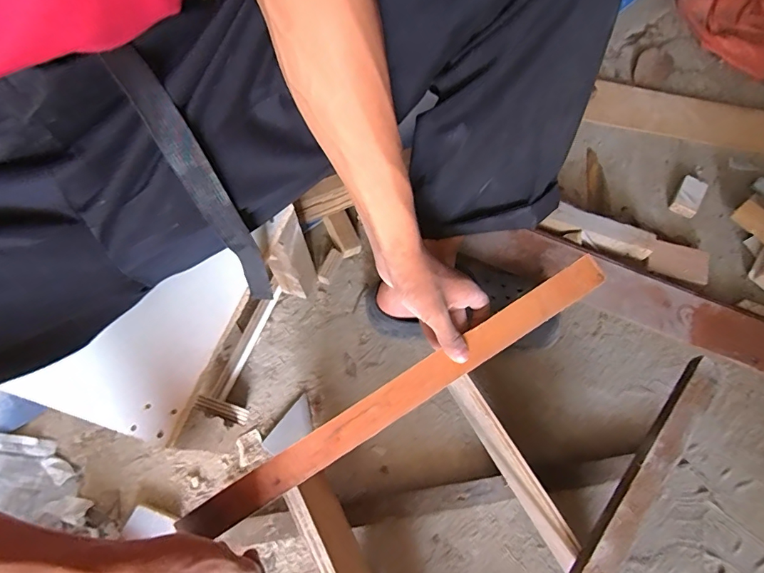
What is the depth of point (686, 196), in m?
0.77
